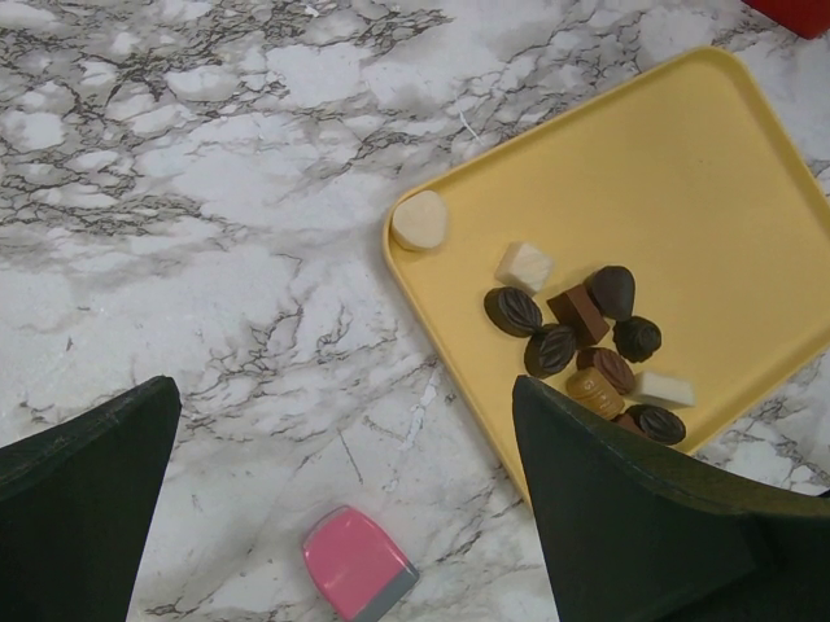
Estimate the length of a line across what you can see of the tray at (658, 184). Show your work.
True span ≈ 22.2 cm
Opposite edges: (546, 123), (721, 429)
Span in the image = √((721 − 546)² + (429 − 123)²) = 353 px
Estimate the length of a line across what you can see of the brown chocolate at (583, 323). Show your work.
True span ≈ 3.5 cm
Opposite edges: (564, 292), (596, 344)
Span in the image = √((596 − 564)² + (344 − 292)²) = 61 px
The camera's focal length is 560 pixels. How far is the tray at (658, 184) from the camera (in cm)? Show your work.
Distance = focal length × true span / span in the image = 560 × 22.2 / 353 = 35.2 cm
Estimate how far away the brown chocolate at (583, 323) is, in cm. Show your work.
Distance = focal length × true span / span in the image = 560 × 3.5 / 61 = 32.1 cm
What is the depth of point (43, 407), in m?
0.278
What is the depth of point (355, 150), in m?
0.335
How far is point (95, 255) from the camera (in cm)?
29.5
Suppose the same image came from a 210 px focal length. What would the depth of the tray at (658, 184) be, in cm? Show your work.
Distance = focal length × true span / span in the image = 210 × 22.2 / 353 = 13.2 cm
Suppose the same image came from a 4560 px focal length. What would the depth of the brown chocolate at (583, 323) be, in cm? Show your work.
Distance = focal length × true span / span in the image = 4560 × 3.5 / 61 = 261.6 cm
